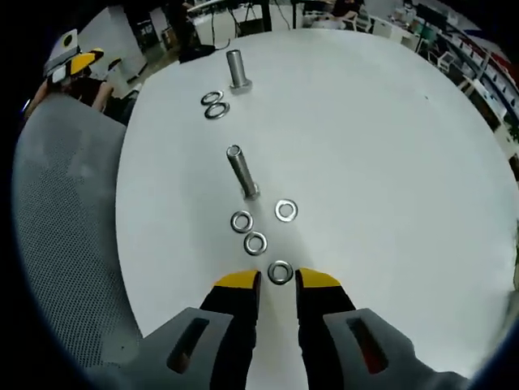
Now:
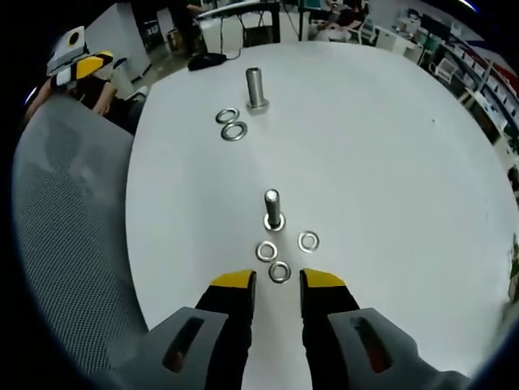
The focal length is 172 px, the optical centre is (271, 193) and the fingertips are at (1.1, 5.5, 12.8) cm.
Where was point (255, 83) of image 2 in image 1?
[236, 63]
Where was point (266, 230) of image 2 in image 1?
[243, 201]
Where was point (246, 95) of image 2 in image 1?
[229, 77]
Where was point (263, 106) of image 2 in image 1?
[246, 85]
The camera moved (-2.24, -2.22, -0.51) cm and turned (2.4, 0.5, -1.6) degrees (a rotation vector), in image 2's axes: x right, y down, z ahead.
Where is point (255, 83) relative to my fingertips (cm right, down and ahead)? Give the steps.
Match in image 1: (236, 63)
Lens distortion: too large to triangulate
Depth: about 18.6 cm
Right of the camera: about -2.0 cm
Down from the camera: about -14.1 cm
Offset = (right, down, depth) - fingertips = (-2.0, -14.1, 18.6) - (1.1, 5.5, 12.8) = (-3.1, -19.6, 5.8) cm
Would the fingertips close on that exact spot? no
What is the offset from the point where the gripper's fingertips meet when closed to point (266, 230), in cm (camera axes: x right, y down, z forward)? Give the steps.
Match in image 1: (243, 201)
Lens distortion: small
Corrected for the turn = (243, 201) rotated by (-2.4, -0.5, 1.6) degrees = (241, 207)
Parallax in x = 241 - 266 = -25 px
Pixels from centre = 241 - 271 = -30 px
Depth = (focal length * move right - pixels from centre * move ahead) / parallax = (172 * (-2.24) - (-30) * (-0.51)) / (-25) = (-385.28 - 15.3) / (-25) = -400.58 / (-25) = 16.0 cm
Right of the camera = (x - centre x) * depth / focal length = (266 - 271) * 16.0 / 172 = -0.5 cm
Down from the camera = (y - centre y) * depth / focal length = (230 - 193) * 16.0 / 172 = 3.4 cm
Offset = (right, down, depth) - fingertips = (-0.5, 3.4, 16.0) - (1.1, 5.5, 12.8) = (-1.6, -2.1, 3.2) cm
Would the fingertips close on that exact spot? no
